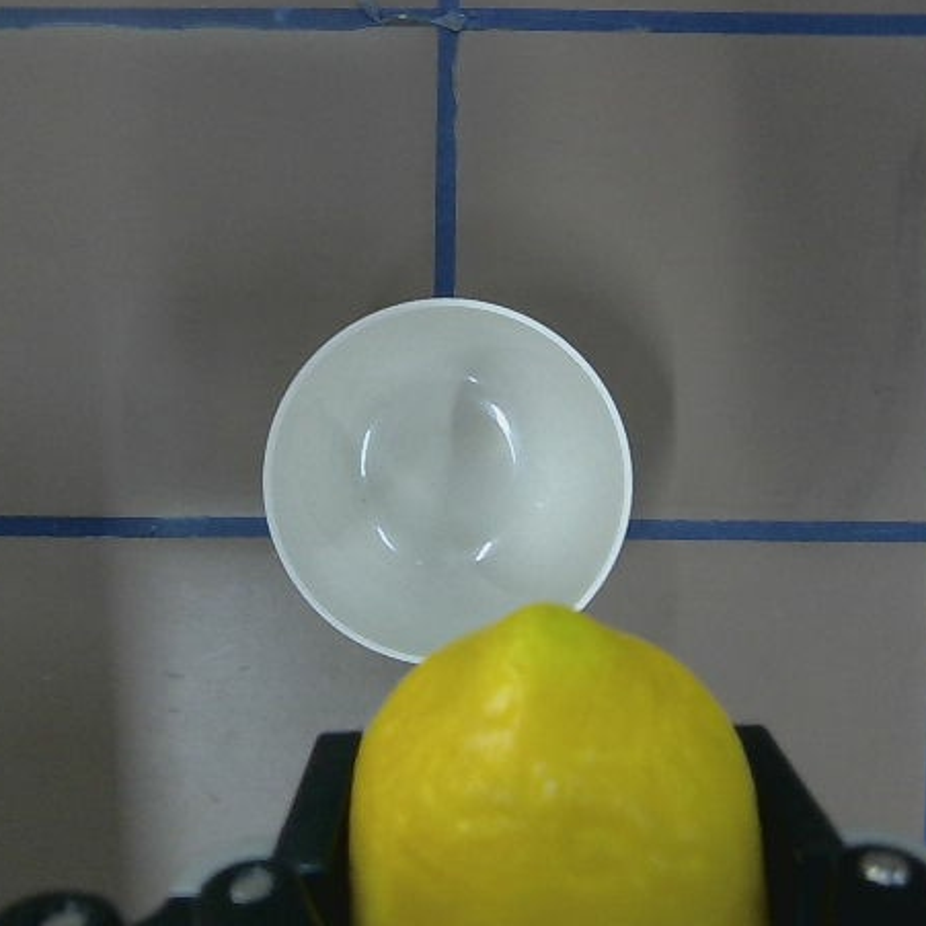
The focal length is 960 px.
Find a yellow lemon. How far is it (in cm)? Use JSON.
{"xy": [553, 777], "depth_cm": 13.2}
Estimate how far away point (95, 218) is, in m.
0.450
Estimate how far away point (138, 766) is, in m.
0.468
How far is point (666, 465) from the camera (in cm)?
45.8
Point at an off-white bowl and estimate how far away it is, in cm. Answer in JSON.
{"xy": [448, 469], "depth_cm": 45.9}
